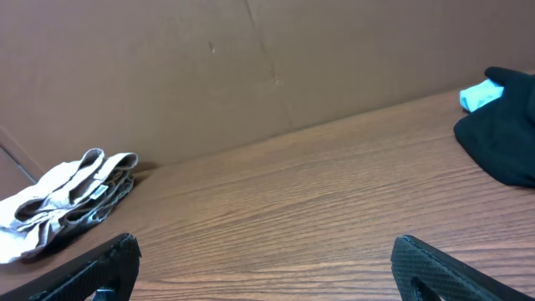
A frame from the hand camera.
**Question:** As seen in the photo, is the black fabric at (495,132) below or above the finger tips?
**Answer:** above

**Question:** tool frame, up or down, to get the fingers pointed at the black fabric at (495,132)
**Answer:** down

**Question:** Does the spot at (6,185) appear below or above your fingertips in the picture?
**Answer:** above

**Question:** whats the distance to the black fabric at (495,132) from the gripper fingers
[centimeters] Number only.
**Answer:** 40.3

